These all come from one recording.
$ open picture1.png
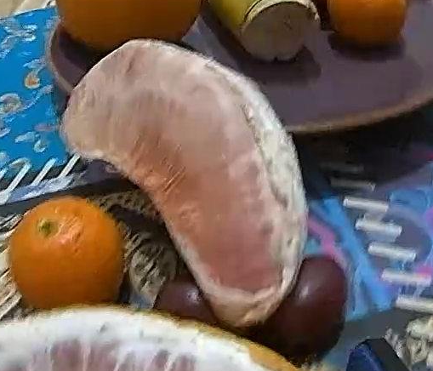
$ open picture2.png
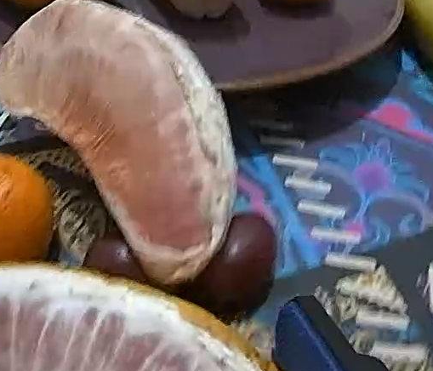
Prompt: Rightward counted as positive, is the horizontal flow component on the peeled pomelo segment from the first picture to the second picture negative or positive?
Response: negative

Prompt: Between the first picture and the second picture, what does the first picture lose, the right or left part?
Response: right

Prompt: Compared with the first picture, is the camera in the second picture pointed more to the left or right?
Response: right

